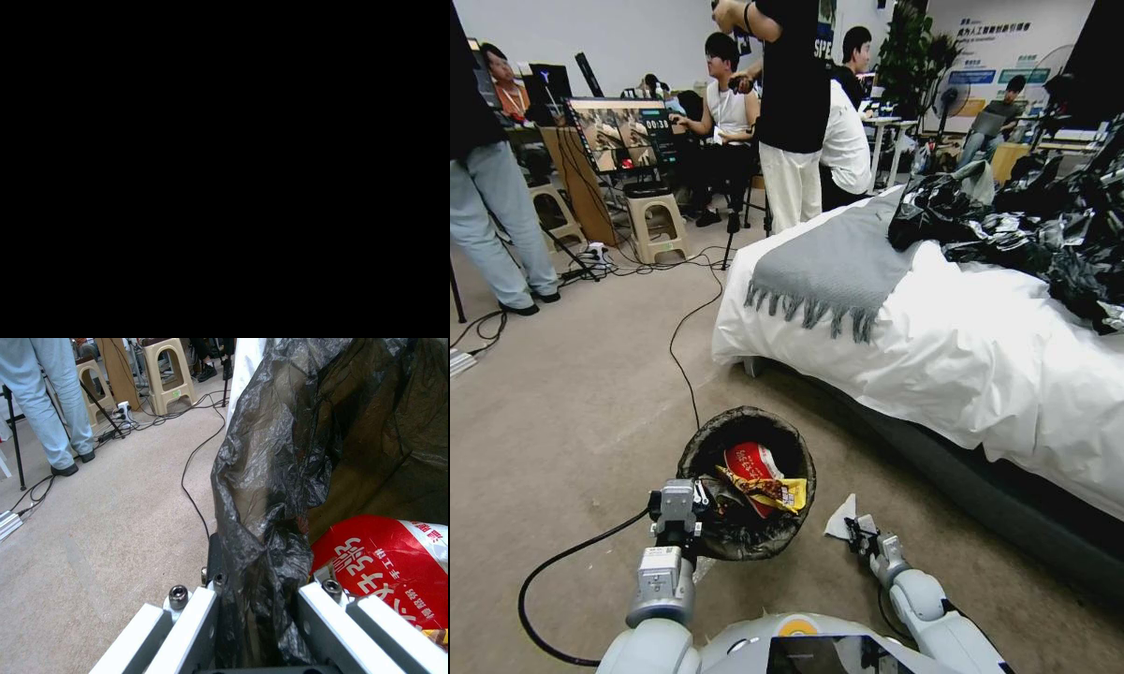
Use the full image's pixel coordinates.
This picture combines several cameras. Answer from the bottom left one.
Question: I'm trying to figure out if the spot at [23, 615] or the spot at [41, 464] is closer to the camera. Which?
Answer: the spot at [23, 615]

Question: If you measured straight from the spot at [31, 603] to the spot at [45, 392] with a ruler, what would you get? Give it in m.
Answer: 0.984 metres

Question: What is the distance between the camera and the spot at [194, 504]? Give it in m.
Answer: 0.931 metres

Question: For my depth test, please say which of the spot at [31, 603] and the spot at [45, 392] is the farther object.
Answer: the spot at [45, 392]

Question: Find the depth of the spot at [73, 597]. Give it in m.
Answer: 0.721 metres

Question: Please tell me the depth of the spot at [23, 576] as seen from the camera. Give it in m.
Answer: 0.830 metres

